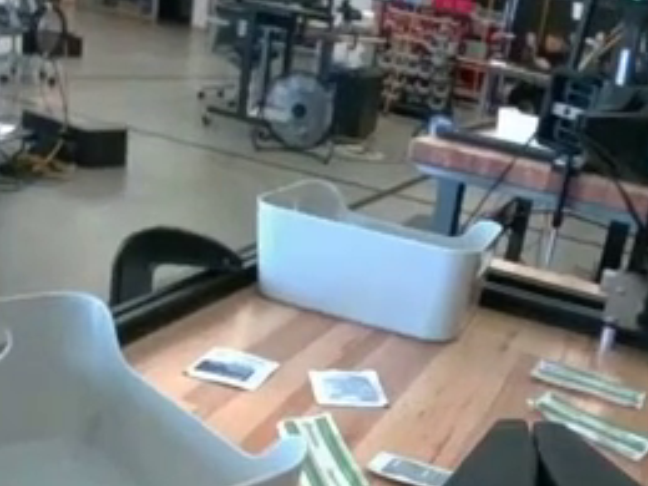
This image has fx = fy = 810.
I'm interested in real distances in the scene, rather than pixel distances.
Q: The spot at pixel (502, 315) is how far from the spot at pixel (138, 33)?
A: 5.055 m.
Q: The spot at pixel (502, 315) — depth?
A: 0.743 m.
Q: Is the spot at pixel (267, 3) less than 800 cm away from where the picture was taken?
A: Yes.
